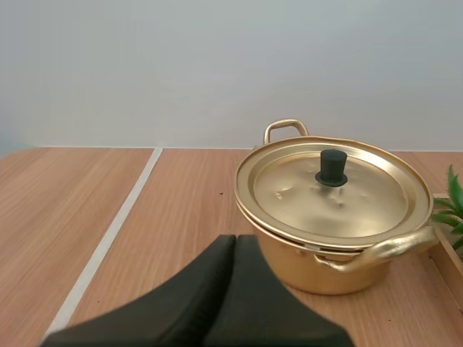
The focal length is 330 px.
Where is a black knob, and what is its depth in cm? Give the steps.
Location: (331, 176)
Endpoints: (331, 149), (331, 186)
Size in the image = 186 - 149 = 37 px
Real size ≈ 3.2 cm
Distance = focal length * real size / size in the image = 330 * 3.2 / 37 = 28.5 cm
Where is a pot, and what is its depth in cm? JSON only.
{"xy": [335, 206], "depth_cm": 25.8}
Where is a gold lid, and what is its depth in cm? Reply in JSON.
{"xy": [383, 202], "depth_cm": 26.6}
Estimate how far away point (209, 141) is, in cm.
49.6
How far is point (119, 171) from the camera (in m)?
0.439
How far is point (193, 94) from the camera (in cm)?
45.7
